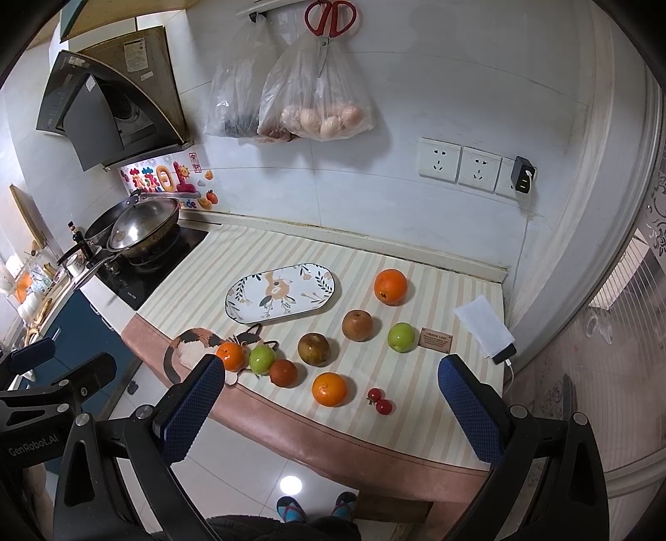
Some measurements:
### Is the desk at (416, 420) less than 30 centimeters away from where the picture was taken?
no

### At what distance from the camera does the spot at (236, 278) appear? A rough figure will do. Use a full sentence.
The spot at (236, 278) lies at roughly 70 centimeters from the camera.

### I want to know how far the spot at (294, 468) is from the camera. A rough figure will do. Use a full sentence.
Along the camera's viewing axis, the spot at (294, 468) is 96 centimeters out.

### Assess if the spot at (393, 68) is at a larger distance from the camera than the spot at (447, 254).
no

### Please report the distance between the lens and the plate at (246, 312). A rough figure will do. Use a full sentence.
The picture puts the plate at (246, 312) at a depth of 61 centimeters.

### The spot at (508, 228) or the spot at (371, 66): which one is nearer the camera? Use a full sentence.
Of the spot at (508, 228) and the spot at (371, 66), the shallower in depth is the spot at (371, 66).

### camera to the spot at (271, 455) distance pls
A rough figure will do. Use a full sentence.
From the lens, the spot at (271, 455) is about 100 centimeters away.

